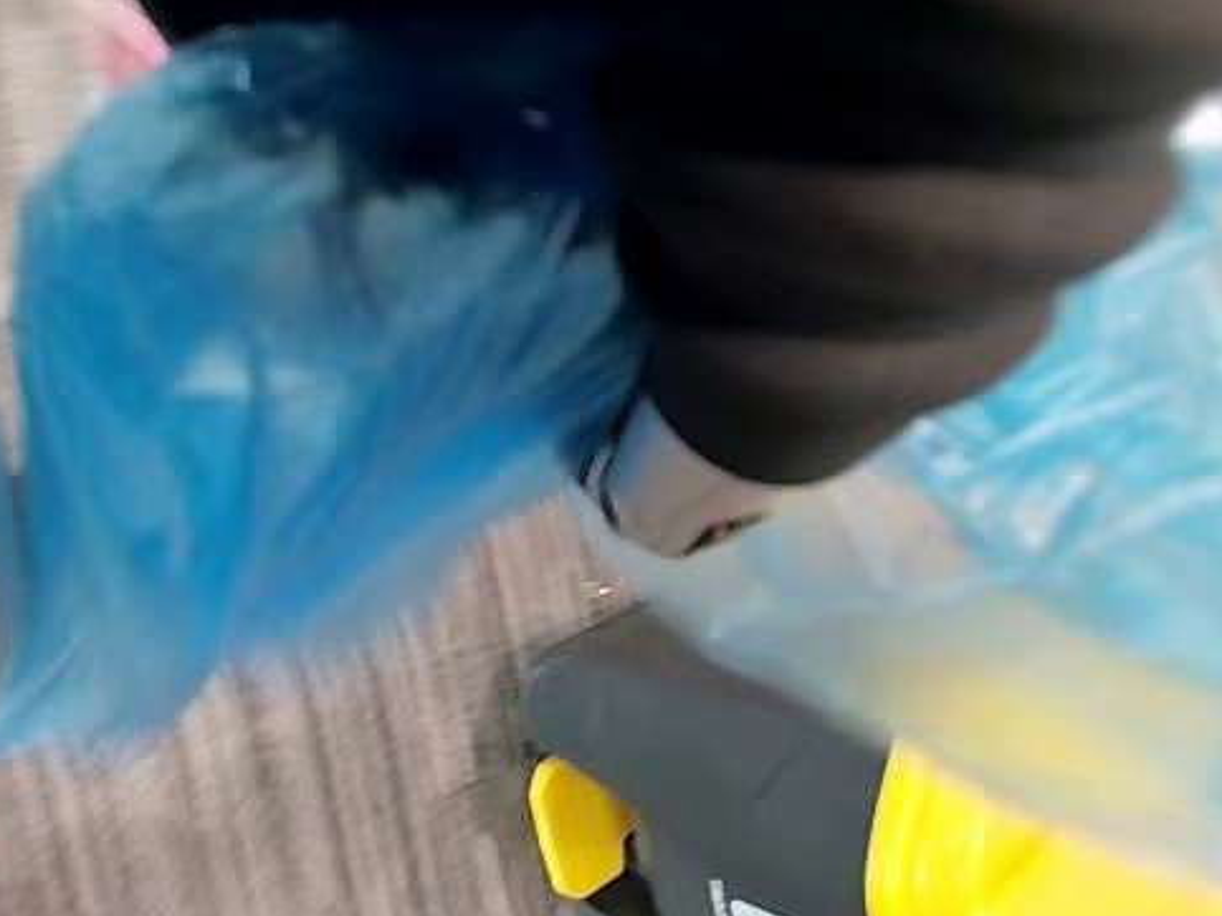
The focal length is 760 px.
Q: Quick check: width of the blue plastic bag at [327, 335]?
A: It's about 0.066 m across.
